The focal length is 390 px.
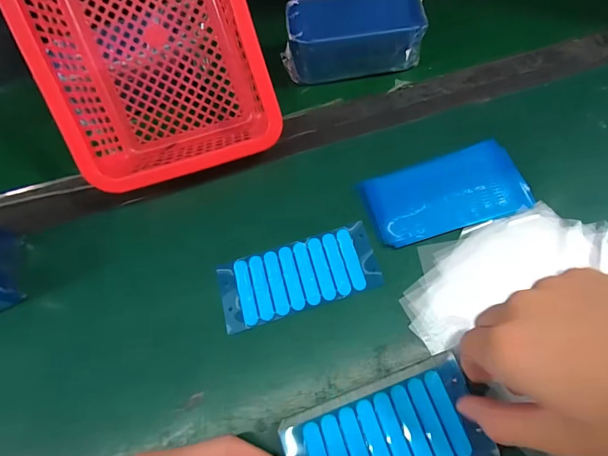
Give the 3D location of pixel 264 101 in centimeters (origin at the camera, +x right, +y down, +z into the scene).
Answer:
(-2.9, -10.0, 31.3)

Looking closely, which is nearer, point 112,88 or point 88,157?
point 88,157

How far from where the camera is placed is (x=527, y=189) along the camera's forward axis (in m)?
0.299

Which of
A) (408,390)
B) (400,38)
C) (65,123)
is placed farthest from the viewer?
(400,38)

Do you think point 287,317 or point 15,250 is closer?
point 287,317

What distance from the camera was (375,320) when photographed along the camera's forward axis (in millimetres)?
280

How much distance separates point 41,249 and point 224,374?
0.611 ft

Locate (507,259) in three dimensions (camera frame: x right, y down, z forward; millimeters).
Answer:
(152, 24, 276)

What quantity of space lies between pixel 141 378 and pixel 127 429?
3.2 centimetres

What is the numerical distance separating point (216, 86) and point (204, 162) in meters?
0.083

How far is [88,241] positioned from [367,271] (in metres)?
0.231

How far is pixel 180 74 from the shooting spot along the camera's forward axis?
0.355m

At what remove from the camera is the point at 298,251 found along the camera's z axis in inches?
12.10

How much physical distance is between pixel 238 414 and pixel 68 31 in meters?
0.318

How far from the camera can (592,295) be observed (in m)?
0.163

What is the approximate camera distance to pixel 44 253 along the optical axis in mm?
343

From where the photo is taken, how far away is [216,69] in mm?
358

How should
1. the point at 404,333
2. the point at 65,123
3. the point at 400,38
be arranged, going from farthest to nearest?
the point at 400,38, the point at 65,123, the point at 404,333

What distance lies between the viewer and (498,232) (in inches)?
11.33

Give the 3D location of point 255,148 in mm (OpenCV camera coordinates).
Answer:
(-38, -65, 326)

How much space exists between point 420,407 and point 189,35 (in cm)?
34.4

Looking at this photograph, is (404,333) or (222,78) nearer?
(404,333)

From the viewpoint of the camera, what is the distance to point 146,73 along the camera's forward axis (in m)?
0.351
